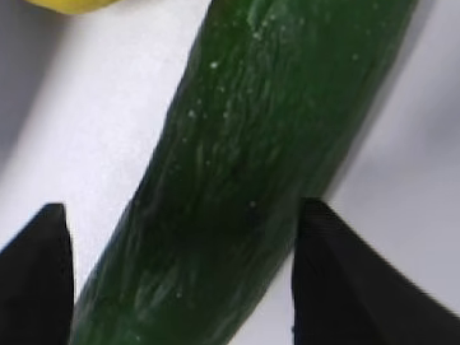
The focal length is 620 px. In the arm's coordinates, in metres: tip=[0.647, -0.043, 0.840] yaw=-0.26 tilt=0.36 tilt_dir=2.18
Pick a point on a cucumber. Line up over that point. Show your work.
Cucumber: at (306, 21)
Spot straight below the gripper: (198, 212)
Gap right in the image ~ 0.022 m
Gap up in the image ~ 0.042 m
Image right, in the arm's axes = (cos(yaw), sin(yaw)) = (cos(-0.26), sin(-0.26)) = (0.966, -0.257)
Image up, in the arm's axes = (-sin(yaw), cos(yaw)) = (0.257, 0.966)
Move = gap right * image right + gap up * image up = 0.022 * (0.966, -0.257) + 0.042 * (0.257, 0.966) = (0.032, 0.035) m
New position = tip + move = (0.647, -0.043) + (0.032, 0.035) = (0.679, -0.008) m
Length of the move = sqrt(0.032**2 + 0.035**2) = 0.047 m
Lined up before moving (within 0.02 m)? 0.047 >= 0.02, so no
